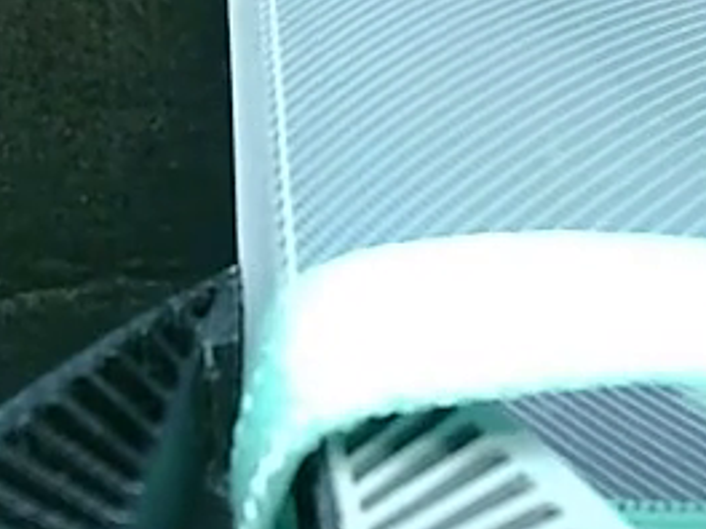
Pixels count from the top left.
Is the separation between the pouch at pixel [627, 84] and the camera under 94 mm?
No

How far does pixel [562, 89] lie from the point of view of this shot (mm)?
Somewhere near 167 mm.

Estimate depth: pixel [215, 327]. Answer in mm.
Somewhere near 127 mm.

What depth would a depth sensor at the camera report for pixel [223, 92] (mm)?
290 mm, roughly.

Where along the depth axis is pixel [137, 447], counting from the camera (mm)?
107 mm, roughly.

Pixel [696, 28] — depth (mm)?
I'd estimate 181 mm.

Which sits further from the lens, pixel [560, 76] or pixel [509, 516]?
Pixel [560, 76] is farther.

